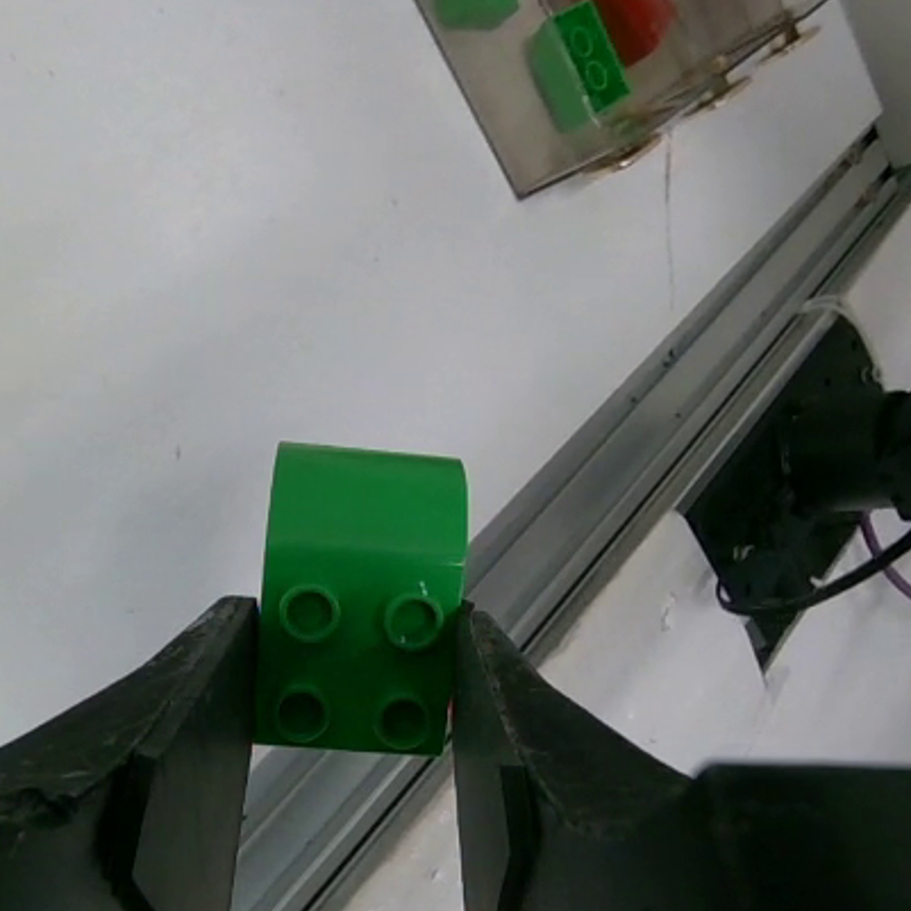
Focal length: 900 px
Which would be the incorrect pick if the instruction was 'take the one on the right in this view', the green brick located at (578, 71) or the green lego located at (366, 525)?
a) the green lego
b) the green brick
a
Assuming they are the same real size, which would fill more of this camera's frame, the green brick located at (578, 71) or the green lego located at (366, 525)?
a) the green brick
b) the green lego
b
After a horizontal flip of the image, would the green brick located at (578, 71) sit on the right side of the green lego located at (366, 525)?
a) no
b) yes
a
